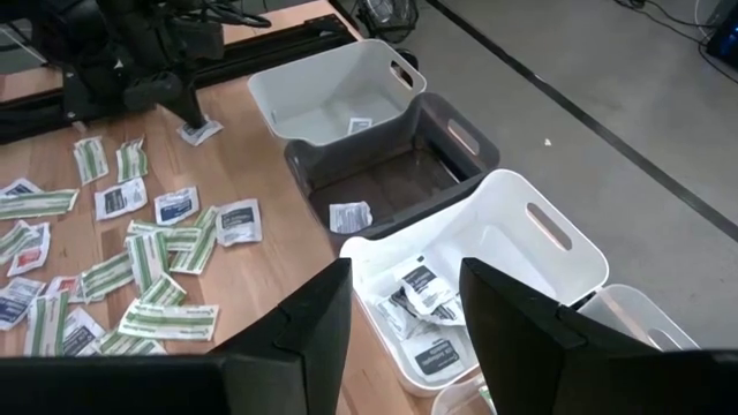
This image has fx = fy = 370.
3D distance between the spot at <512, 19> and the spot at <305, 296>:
2.82 meters
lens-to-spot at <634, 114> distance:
1.85 meters
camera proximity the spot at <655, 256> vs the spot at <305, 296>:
the spot at <305, 296>
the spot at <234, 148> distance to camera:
0.50 meters
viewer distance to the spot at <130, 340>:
0.34 meters
